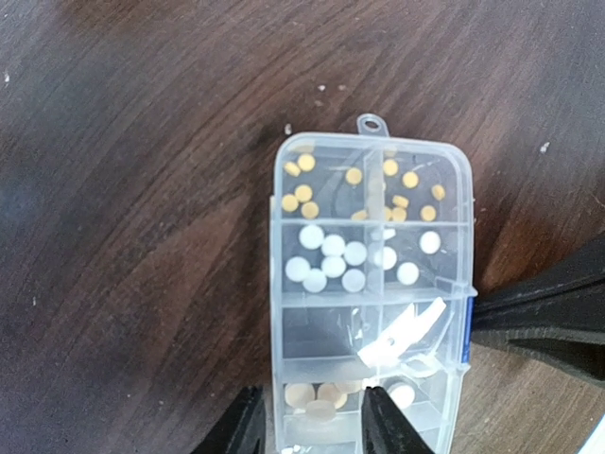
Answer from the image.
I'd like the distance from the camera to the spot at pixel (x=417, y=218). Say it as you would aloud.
Eleven centimetres

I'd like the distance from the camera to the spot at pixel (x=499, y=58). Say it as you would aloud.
Twelve centimetres

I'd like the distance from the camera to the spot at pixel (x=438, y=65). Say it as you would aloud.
Twelve centimetres

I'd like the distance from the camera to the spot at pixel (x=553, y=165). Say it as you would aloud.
Thirteen centimetres

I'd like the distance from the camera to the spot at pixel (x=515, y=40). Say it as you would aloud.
Twelve centimetres

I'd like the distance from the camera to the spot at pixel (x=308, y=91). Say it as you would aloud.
Eleven centimetres

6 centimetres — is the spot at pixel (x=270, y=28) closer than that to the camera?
No

